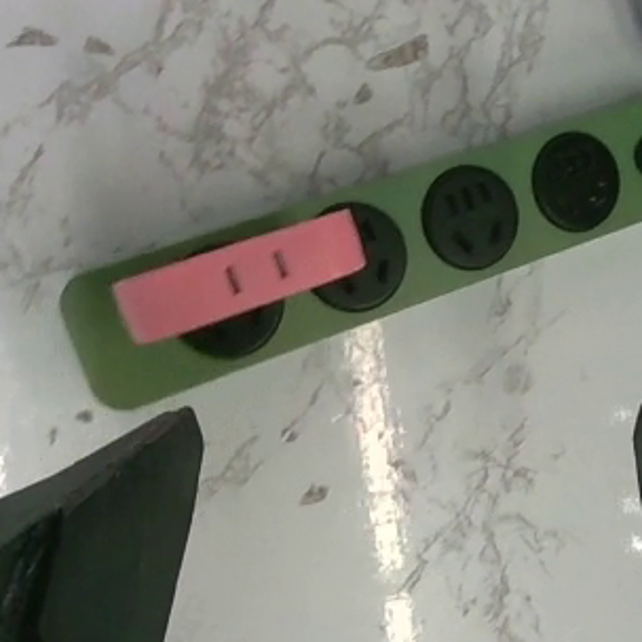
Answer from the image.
**Question:** After mirroring the image left-to-right, is the power strip on the left or right side?
A: right B: left
**Answer:** B: left

**Question:** If I put my fingers on the right side of the power strip, from the camera's view, are they between the power strip and the pink plug?
A: no B: yes
**Answer:** A: no

**Question:** If the gripper is at the image centre, which way, right or left, must it move in the image to reach the pink plug?
A: left B: right
**Answer:** A: left

**Question:** Is the power strip more likely than the pink plug to fit entirely within the robot hand?
A: yes B: no
**Answer:** B: no

**Question:** Would the power strip fit inside a box that only just holds the pink plug?
A: yes B: no
**Answer:** B: no

